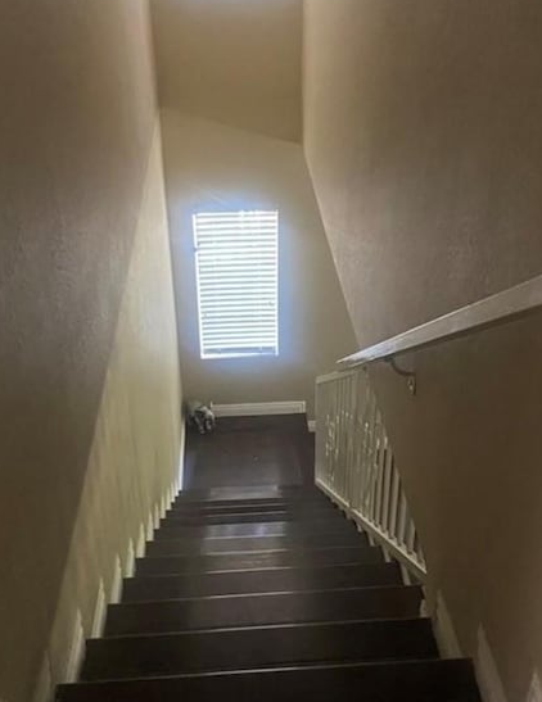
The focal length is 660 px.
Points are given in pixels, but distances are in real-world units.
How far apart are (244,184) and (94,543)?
12.8 ft

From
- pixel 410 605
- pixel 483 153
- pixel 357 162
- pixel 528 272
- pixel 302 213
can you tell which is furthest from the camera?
pixel 302 213

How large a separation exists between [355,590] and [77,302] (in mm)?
1298

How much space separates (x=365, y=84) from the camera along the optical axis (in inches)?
106

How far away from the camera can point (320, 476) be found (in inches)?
183

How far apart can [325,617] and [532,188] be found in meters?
1.50

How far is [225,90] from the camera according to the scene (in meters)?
4.75

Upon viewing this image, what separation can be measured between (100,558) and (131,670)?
44 centimetres

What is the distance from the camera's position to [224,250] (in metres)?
5.94

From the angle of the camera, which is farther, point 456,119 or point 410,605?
point 410,605

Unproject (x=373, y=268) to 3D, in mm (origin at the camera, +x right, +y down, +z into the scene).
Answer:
(413, -329, 2668)

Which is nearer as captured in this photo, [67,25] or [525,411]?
[525,411]

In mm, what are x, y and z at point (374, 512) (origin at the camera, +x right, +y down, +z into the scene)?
(474, 744, 2961)

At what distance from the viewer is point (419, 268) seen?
1.99 metres

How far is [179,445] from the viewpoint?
568 cm

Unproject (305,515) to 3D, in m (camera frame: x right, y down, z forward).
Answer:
(0.21, 1.01, 3.98)

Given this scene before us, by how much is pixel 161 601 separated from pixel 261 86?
12.2ft

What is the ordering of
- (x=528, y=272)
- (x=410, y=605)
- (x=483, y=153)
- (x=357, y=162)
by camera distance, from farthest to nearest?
(x=357, y=162), (x=410, y=605), (x=483, y=153), (x=528, y=272)

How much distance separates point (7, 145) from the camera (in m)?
1.28

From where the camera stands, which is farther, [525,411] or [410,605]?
[410,605]

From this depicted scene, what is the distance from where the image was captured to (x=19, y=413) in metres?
1.29

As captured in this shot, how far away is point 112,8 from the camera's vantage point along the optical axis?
282 centimetres

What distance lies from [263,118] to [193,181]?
808 millimetres
